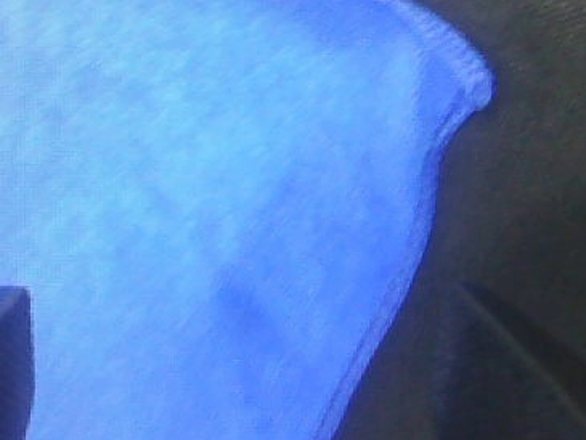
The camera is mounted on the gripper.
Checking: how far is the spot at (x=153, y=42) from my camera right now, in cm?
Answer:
20.9
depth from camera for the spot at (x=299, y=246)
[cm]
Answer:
20.5
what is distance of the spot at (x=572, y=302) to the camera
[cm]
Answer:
20.5
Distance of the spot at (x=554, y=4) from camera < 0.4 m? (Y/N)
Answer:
Y
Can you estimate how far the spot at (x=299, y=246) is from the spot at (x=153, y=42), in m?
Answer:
0.066
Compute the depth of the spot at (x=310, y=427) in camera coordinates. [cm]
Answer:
20.1
